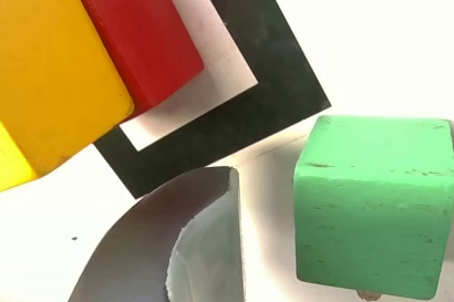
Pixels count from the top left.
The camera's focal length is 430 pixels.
Input: Please work out how wide the green cube seen at <374, 177> is.
a: 4.0 centimeters
b: 1.4 centimeters
c: 0.8 centimeters
d: 2.3 centimeters
Output: a: 4.0 centimeters
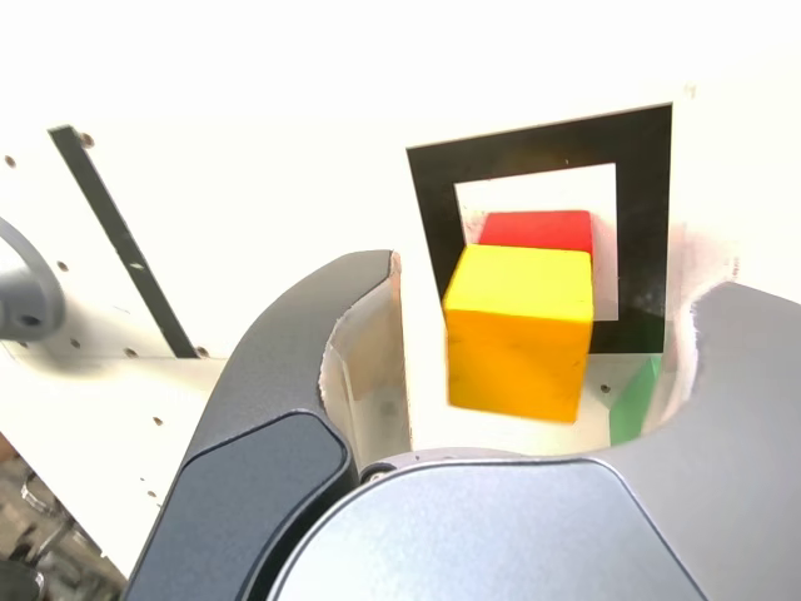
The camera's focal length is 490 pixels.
Input: Please work out how wide the yellow cube is.
a: 3.9 centimeters
b: 1.9 centimeters
Output: a: 3.9 centimeters
